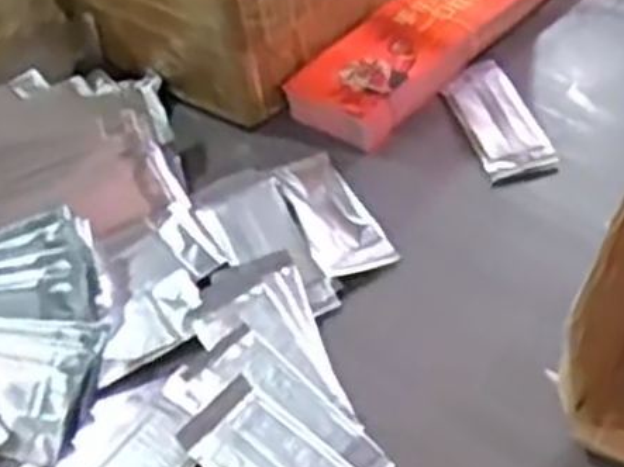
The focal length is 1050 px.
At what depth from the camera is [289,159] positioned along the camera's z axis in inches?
29.69

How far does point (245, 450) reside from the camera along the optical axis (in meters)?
0.56

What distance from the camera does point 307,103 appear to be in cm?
75.8

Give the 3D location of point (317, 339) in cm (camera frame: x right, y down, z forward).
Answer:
(0.4, 6.1, 60.8)

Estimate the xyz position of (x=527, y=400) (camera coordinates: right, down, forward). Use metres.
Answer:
(0.116, 0.090, 0.561)

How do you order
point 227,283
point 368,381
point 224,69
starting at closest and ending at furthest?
point 368,381, point 227,283, point 224,69

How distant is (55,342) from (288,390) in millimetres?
132

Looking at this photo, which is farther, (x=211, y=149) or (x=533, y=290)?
(x=211, y=149)

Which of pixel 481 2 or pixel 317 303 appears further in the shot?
pixel 481 2

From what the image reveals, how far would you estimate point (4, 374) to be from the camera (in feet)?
1.95

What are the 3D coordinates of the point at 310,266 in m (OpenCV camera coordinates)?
(0.000, 0.020, 0.646)

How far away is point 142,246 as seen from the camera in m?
0.67

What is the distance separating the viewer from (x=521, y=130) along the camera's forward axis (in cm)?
71.6

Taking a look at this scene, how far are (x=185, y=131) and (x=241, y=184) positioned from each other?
0.10 m

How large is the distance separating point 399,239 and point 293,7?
194 millimetres

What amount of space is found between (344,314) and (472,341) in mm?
78

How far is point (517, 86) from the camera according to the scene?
0.78 metres

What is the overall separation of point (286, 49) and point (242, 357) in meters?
0.26

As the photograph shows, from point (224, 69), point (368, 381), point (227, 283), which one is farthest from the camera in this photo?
point (224, 69)

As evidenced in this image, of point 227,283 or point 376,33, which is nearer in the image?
point 227,283

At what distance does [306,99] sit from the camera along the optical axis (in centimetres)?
76.2

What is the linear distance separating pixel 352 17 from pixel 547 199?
224mm

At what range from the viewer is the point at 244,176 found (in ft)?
2.34
